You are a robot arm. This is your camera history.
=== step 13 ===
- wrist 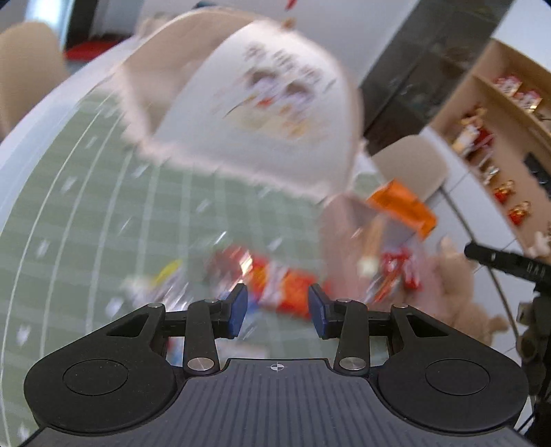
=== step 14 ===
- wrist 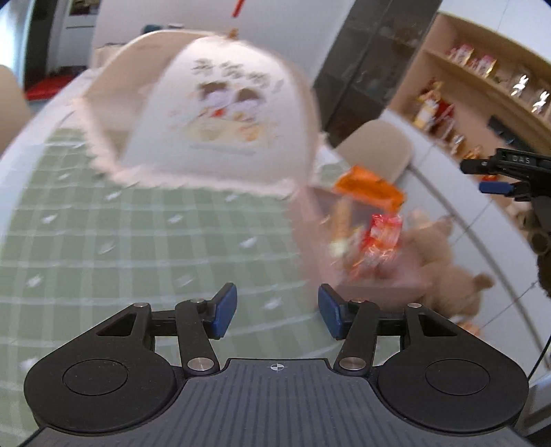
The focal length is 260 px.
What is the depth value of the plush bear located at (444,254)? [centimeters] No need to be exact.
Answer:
41
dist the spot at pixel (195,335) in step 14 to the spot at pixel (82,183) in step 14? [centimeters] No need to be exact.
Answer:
38
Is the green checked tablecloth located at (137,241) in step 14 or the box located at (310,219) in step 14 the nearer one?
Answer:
green checked tablecloth
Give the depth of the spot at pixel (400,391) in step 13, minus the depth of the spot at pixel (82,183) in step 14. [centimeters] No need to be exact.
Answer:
-27
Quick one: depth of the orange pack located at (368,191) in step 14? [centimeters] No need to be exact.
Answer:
54
